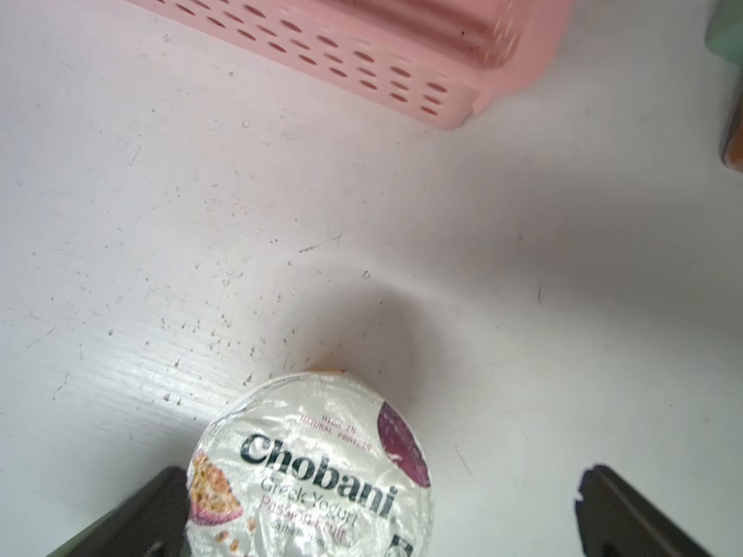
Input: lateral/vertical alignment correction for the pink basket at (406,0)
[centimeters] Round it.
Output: right by 1, up by 11
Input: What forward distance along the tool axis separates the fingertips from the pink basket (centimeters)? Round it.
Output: 17
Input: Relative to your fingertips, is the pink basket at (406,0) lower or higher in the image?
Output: higher
